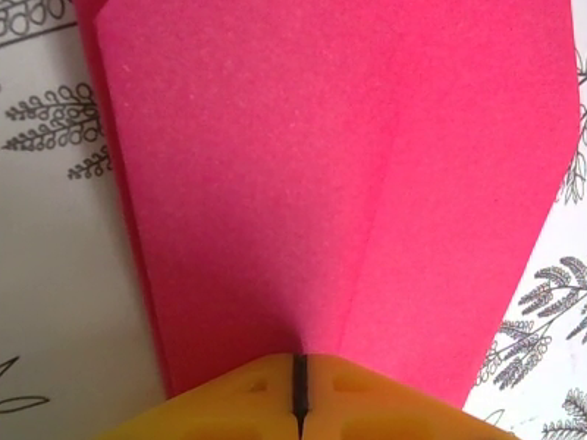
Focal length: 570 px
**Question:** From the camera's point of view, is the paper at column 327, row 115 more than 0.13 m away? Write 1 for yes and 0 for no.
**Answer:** 0

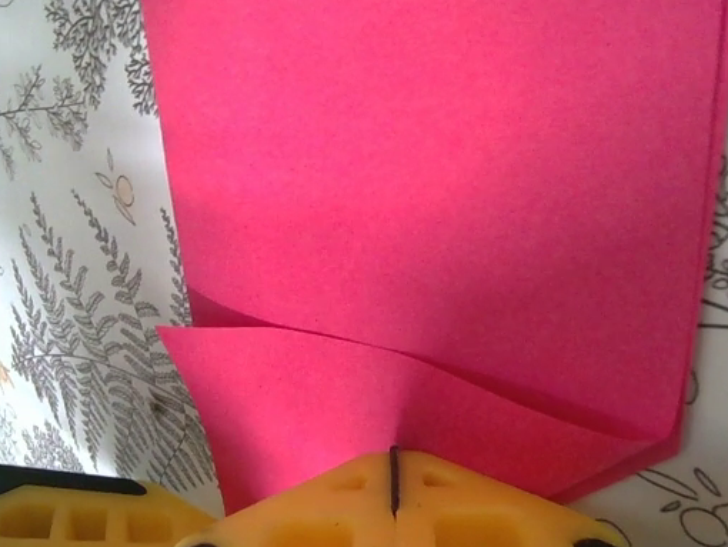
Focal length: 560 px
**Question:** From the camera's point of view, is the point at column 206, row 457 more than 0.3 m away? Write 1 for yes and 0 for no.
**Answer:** 0

